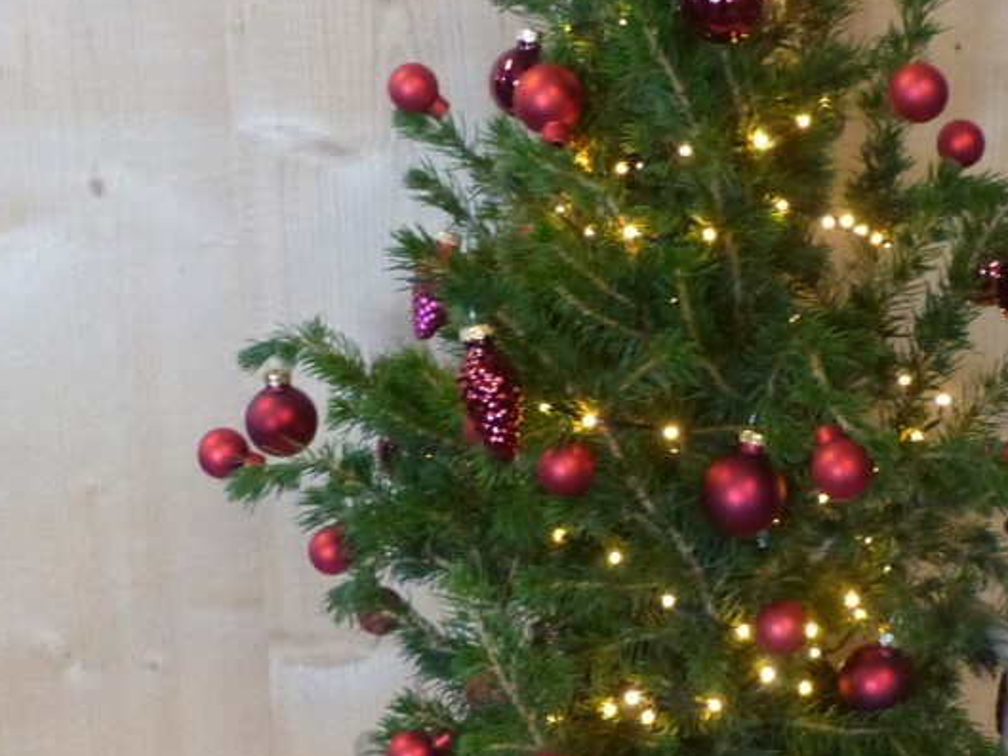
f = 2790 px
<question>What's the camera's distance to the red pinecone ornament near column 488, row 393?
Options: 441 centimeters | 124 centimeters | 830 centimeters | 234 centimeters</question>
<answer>124 centimeters</answer>
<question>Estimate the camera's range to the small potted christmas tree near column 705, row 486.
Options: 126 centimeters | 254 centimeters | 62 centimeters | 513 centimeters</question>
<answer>126 centimeters</answer>
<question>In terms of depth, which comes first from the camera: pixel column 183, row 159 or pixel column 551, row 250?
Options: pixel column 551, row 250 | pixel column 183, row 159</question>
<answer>pixel column 551, row 250</answer>
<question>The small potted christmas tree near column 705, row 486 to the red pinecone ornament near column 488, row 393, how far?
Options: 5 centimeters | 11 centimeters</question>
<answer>11 centimeters</answer>
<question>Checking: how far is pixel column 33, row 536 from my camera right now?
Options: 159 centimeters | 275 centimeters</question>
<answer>159 centimeters</answer>
